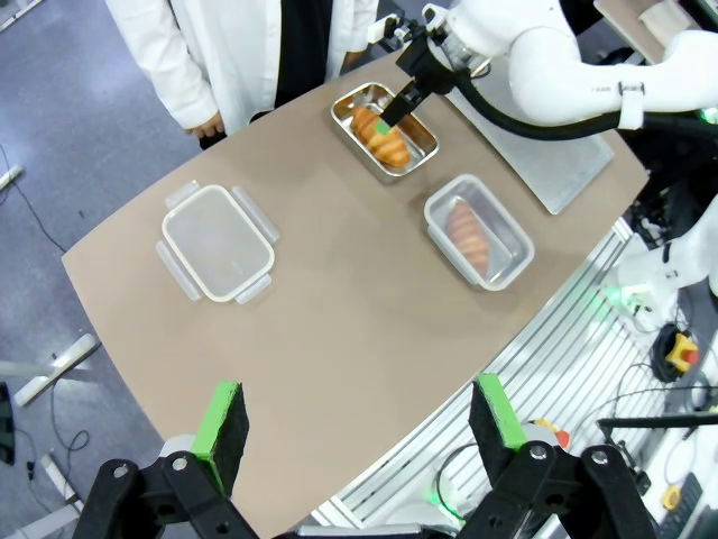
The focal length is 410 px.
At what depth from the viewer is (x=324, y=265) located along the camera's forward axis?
0.656 m

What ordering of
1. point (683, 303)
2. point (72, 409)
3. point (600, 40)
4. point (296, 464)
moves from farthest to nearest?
point (600, 40) > point (72, 409) > point (683, 303) > point (296, 464)

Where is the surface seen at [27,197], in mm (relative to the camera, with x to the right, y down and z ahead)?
(-1400, -353, 1350)

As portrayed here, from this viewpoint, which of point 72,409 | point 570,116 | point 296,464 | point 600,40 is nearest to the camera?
point 570,116

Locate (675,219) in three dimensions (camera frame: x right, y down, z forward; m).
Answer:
(1.498, -0.270, 1.432)

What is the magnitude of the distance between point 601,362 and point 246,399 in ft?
2.351

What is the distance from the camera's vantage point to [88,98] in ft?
5.056

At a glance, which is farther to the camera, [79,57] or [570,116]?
[79,57]

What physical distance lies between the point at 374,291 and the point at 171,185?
38.4 centimetres

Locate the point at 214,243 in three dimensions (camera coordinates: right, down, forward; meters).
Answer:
(-0.212, -0.055, 0.614)

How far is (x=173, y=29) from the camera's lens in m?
0.506

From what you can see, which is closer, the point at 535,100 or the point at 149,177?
the point at 535,100

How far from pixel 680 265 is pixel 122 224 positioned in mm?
1029

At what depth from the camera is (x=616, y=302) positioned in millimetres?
775

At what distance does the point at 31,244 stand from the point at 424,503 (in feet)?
5.613

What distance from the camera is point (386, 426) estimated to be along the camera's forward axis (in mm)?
601

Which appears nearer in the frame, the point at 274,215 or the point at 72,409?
the point at 274,215

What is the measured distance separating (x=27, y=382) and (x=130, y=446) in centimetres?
50.9

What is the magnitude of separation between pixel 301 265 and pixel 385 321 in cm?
16.3

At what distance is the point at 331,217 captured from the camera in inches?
26.35

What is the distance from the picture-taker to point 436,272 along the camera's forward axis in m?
0.676

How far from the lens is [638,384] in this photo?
29.50 inches

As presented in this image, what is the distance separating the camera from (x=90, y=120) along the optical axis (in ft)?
4.956
